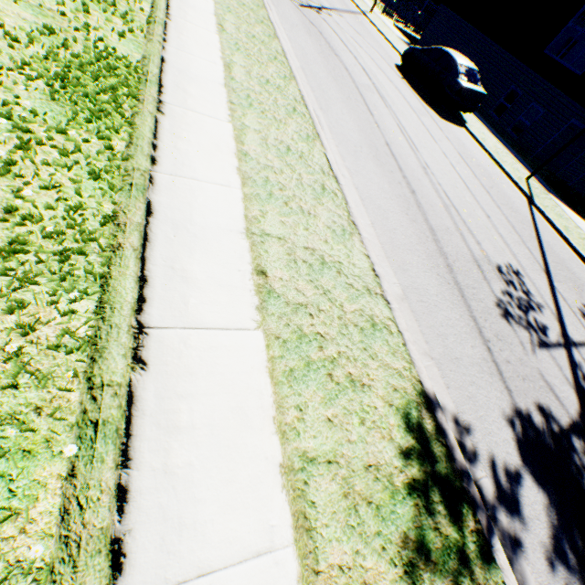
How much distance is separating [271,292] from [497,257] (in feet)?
19.7

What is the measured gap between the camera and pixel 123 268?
2.84 metres

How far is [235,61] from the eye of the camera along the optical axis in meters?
6.70

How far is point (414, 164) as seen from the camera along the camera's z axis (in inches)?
310

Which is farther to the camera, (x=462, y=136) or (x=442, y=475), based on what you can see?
(x=462, y=136)

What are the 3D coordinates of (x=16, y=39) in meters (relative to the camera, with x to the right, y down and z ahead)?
(-3.95, -3.62, 4.19)

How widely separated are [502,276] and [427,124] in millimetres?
7348

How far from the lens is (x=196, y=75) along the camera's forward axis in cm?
562

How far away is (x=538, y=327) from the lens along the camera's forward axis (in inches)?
222

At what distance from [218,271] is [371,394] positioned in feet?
7.08

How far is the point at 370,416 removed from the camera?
3.02 metres

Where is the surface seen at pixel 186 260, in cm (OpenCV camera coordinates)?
(-116, -34, 319)

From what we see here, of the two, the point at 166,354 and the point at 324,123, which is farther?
the point at 324,123

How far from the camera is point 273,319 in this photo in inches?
126

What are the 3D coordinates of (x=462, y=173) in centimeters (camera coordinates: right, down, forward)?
(535, -375, 919)

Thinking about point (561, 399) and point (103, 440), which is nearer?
point (103, 440)

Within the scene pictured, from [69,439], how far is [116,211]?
2.28m

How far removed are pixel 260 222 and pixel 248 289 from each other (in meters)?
1.16

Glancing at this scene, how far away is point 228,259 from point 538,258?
842cm

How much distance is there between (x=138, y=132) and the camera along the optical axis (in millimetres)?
4047

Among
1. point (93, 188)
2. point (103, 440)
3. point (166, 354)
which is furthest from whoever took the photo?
point (93, 188)

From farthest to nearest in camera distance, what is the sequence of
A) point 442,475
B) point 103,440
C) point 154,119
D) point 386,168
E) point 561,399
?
point 386,168
point 561,399
point 154,119
point 442,475
point 103,440

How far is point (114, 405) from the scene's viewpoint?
2207 mm
